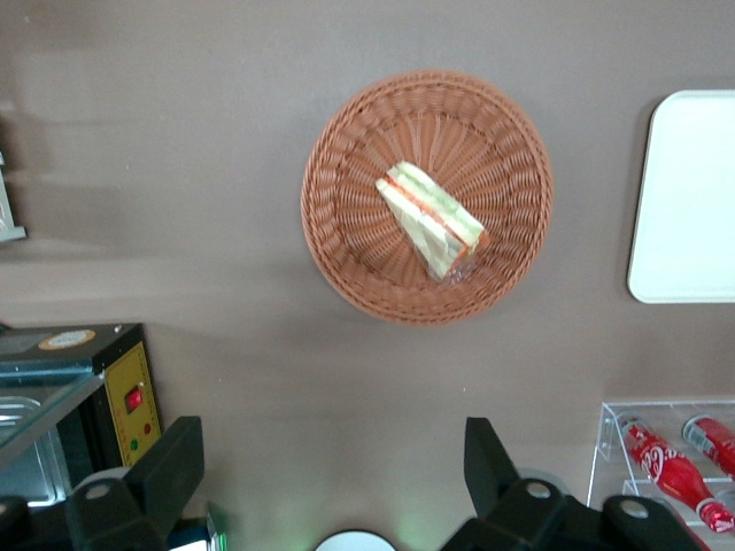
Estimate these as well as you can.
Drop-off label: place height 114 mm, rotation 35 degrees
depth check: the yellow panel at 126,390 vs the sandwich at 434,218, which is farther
yellow panel
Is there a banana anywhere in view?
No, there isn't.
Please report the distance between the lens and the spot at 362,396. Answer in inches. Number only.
25.3
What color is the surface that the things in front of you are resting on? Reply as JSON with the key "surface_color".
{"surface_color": "gray"}
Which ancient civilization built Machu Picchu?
The Inca
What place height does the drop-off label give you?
The place height is 114 mm.
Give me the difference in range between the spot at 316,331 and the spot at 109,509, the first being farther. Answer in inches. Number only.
20.4
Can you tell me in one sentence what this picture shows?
A wrapped sandwich sits in a round wicker basket on a gray surface, with a black and yellow appliance, a white tray and a clear container of red-labeled bottles around it.
